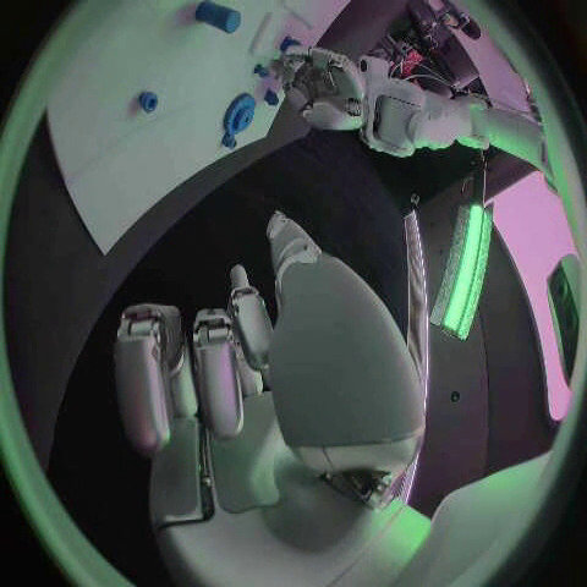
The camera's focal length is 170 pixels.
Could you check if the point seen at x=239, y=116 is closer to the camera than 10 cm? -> No.
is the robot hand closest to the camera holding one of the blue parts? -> no, it's empty
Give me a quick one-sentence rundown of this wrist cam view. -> A fisheye view shows a light-coloured robot hand in the foreground, with another robot arm and hand reaching toward a pale table with several blue parts on it.
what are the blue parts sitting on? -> the pale tabletop
